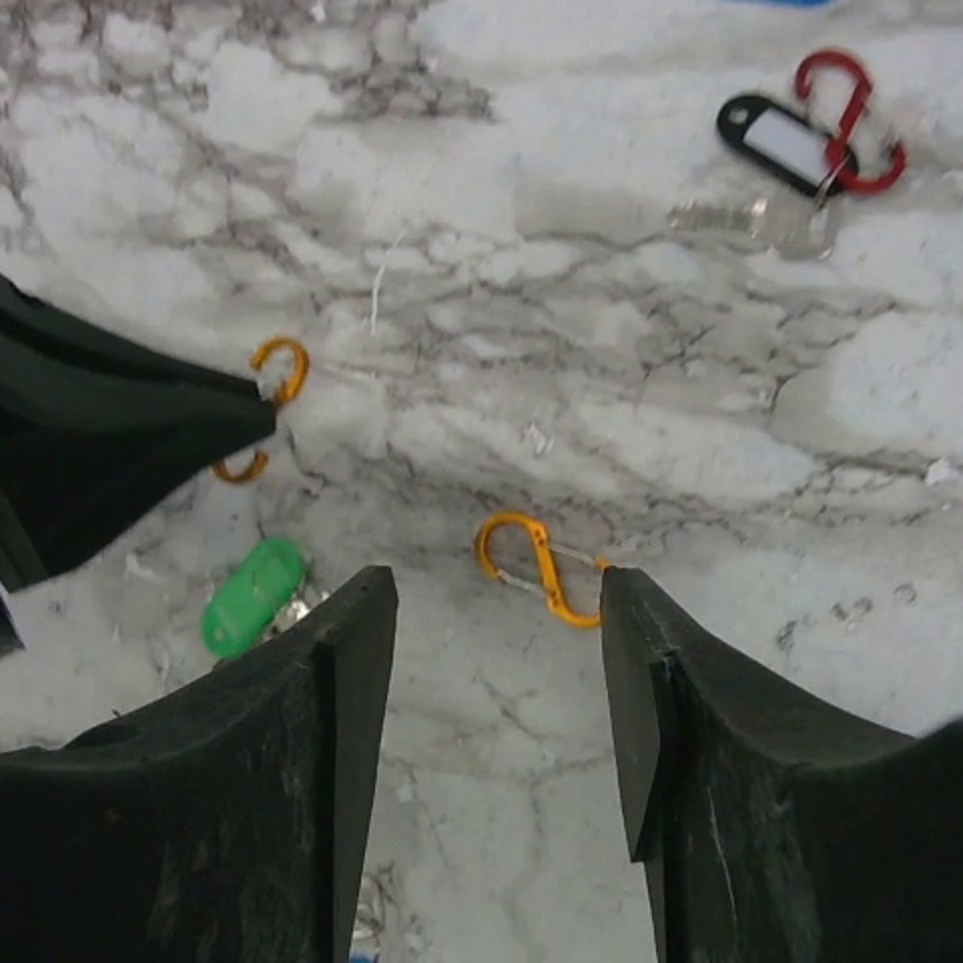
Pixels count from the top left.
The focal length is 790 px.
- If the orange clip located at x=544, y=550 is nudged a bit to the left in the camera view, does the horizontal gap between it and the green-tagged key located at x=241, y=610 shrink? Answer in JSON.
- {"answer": "yes"}
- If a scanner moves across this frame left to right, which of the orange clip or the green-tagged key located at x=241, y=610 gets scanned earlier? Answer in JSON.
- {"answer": "the green-tagged key"}
